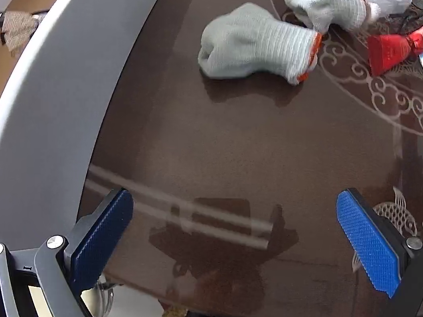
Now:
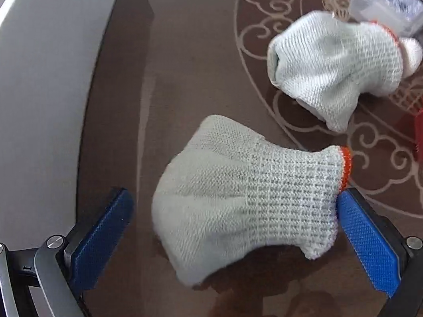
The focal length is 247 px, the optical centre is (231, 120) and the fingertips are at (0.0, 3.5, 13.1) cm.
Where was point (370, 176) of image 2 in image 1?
[336, 69]
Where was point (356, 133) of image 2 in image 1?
[330, 45]
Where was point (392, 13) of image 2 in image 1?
out of view
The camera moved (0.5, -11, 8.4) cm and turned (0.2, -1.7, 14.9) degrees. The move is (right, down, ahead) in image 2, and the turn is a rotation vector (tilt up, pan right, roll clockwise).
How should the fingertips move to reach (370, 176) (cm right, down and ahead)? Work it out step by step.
Match in image 1: (336, 69)
Lens distortion: too large to triangulate
Depth by eye ≈ 13.7 cm
Right of the camera ≈ 8.8 cm
Down from the camera ≈ 3.6 cm
From the fingertips = (right, down, depth) - fingertips = (8.8, 3.6, 13.7) - (0.0, 3.5, 13.1) = (8.8, 0.1, 0.6) cm
Would closing now pinch that exact spot? no
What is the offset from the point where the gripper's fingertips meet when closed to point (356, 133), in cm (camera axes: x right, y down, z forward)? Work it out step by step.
Match in image 1: (330, 45)
Lens distortion: too large to triangulate
Depth by eye ≈ 14.8 cm
Right of the camera ≈ 8.2 cm
Down from the camera ≈ 0.9 cm
From the fingertips = (right, down, depth) - fingertips = (8.2, 0.9, 14.8) - (0.0, 3.5, 13.1) = (8.2, -2.6, 1.7) cm
Would closing now pinch that exact spot? no
